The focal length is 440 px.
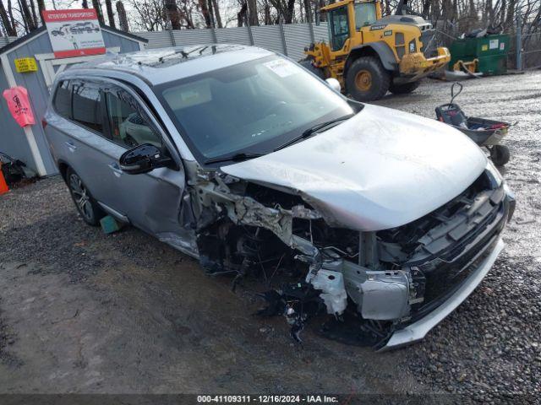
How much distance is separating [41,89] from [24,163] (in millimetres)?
1739

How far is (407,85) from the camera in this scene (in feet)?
41.8

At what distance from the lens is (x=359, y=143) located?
313 centimetres

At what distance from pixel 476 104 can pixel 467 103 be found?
0.25 metres

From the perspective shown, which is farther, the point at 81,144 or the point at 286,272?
the point at 81,144

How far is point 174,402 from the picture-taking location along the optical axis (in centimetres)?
261

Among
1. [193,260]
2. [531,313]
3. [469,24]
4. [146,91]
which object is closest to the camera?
[531,313]

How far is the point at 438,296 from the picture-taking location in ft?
8.63

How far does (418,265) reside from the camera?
243cm

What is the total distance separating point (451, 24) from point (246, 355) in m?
17.2

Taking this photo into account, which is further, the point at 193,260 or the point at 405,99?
the point at 405,99

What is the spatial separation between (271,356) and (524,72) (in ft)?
49.2

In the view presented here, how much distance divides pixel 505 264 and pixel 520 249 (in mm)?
313

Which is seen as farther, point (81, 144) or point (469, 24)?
point (469, 24)

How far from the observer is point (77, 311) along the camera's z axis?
12.2 feet

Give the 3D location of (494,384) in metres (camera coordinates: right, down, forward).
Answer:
(1.23, 1.00, 2.40)

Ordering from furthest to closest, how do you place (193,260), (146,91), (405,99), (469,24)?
(469,24) > (405,99) > (193,260) > (146,91)

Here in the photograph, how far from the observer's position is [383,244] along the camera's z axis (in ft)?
8.31

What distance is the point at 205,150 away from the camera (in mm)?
3236

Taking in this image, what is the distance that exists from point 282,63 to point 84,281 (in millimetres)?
2831

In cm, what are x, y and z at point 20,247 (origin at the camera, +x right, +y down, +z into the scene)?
(-303, 55, 532)

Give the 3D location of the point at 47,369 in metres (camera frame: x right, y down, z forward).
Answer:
(-1.56, 1.17, 3.07)

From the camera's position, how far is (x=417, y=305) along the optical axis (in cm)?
250
